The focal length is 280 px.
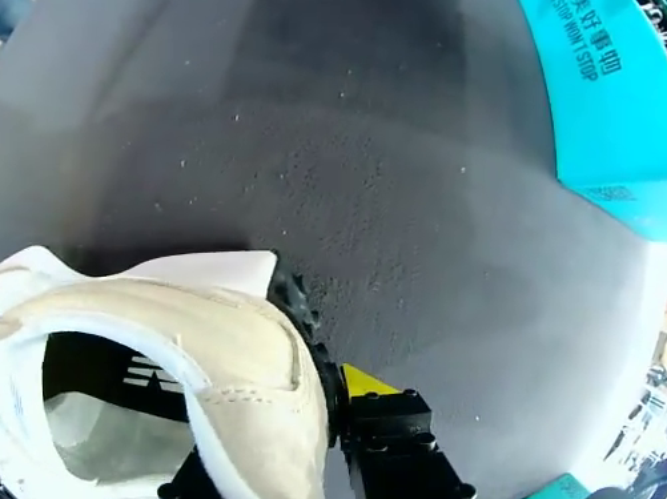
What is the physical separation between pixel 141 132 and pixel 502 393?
0.316 m

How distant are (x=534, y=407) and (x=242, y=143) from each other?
0.324m

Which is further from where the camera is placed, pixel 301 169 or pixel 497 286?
pixel 497 286

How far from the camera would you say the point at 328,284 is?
0.486ft

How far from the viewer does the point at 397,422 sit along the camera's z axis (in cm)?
6.7

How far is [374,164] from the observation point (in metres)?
0.148

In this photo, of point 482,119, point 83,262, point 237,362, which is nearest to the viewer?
point 237,362

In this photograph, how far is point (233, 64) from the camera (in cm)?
13.2

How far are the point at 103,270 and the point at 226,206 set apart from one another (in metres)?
0.092

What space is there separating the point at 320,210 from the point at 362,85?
80mm

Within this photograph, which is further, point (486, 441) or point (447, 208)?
point (486, 441)

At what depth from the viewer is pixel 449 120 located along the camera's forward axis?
0.501 ft

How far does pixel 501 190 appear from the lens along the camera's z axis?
0.161 m

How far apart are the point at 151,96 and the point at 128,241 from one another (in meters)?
0.091

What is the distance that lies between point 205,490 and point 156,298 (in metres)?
0.056

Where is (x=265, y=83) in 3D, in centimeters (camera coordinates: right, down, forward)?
(-3.7, -9.6, 13.6)

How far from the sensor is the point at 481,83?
0.509 feet

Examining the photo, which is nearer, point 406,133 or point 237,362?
point 237,362

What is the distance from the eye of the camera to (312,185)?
0.144 meters

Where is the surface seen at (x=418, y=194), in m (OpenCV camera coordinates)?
(0.049, -0.031, 0.152)

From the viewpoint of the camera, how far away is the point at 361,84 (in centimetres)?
14.4

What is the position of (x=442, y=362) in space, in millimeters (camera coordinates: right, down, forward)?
(72, 73, 163)

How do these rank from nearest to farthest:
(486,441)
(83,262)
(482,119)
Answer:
(83,262), (482,119), (486,441)
